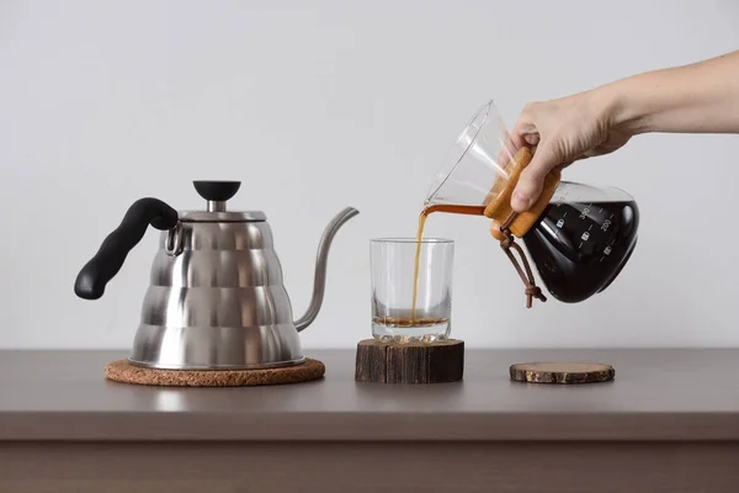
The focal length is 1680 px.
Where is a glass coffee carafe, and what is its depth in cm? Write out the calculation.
Position in the image: (551, 224)
Edge pixels: (452, 150), (620, 271)
Size in the image = √((620 − 452)² + (271 − 150)²) = 207 px
Real size ≈ 20.1 cm
Depth = focal length × real size ÷ size in the image = 1680 × 20.1 ÷ 207 = 163.1 cm
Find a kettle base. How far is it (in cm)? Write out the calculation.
Position in the image: (216, 348)
Edge pixels: (133, 348), (299, 346)
Size in the image = √((299 − 133)² + (348 − 346)²) = 166 px
Real size ≈ 16.6 cm
Depth = focal length × real size ÷ size in the image = 1680 × 16.6 ÷ 166 = 168.0 cm
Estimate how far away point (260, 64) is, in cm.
207.5
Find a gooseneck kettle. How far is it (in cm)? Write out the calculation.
Position in the image: (209, 285)
Edge pixels: (96, 253), (315, 314)
Size in the image = √((315 − 96)² + (314 − 253)²) = 227 px
Real size ≈ 22.9 cm
Depth = focal length × real size ÷ size in the image = 1680 × 22.9 ÷ 227 = 169.5 cm
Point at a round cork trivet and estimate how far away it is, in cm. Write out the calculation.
Position in the image: (213, 375)
Edge pixels: (105, 375), (322, 375)
Size in the image = 322 − 105 = 217 px
Real size ≈ 21.3 cm
Depth = focal length × real size ÷ size in the image = 1680 × 21.3 ÷ 217 = 164.9 cm
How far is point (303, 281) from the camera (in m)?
2.082
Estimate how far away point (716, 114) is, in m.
1.593
